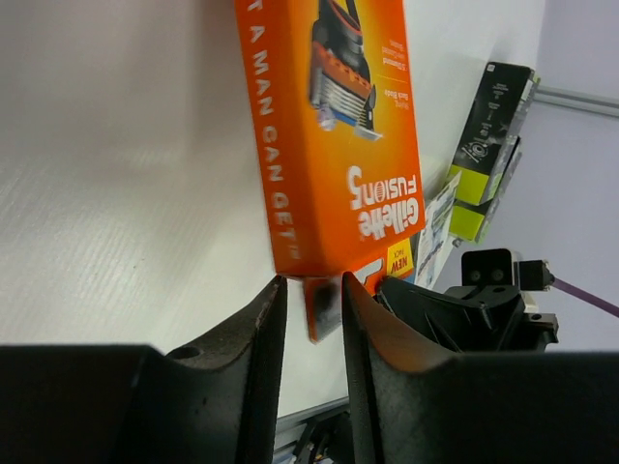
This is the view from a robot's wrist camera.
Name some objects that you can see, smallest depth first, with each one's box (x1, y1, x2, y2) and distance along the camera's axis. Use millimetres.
black and yellow box: [449, 62, 539, 205]; 480 mm
black and yellow box: [450, 137, 522, 244]; 613 mm

